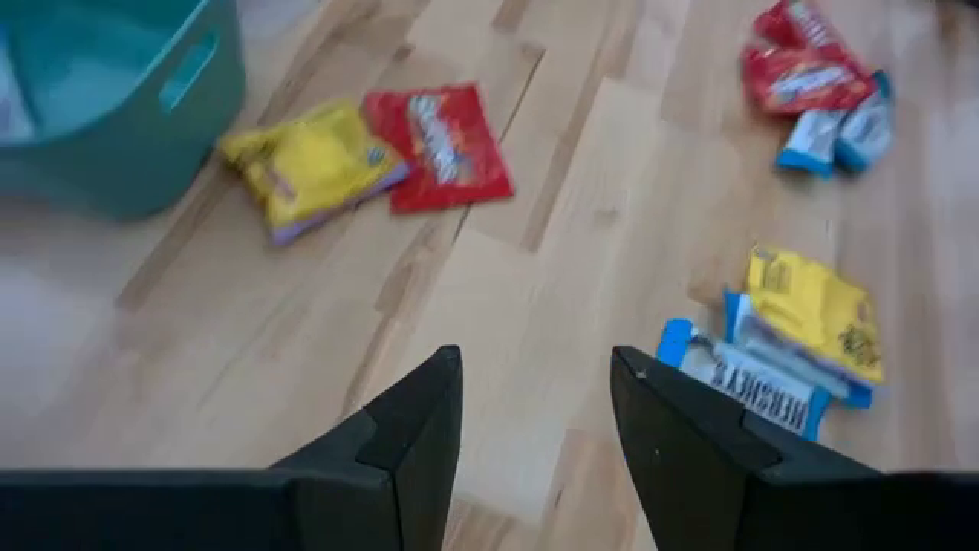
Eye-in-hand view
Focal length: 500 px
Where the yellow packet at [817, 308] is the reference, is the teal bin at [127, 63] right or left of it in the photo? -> left
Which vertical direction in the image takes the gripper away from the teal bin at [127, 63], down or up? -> down
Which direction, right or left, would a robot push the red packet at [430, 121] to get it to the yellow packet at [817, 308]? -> right
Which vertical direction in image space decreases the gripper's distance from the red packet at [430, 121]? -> up
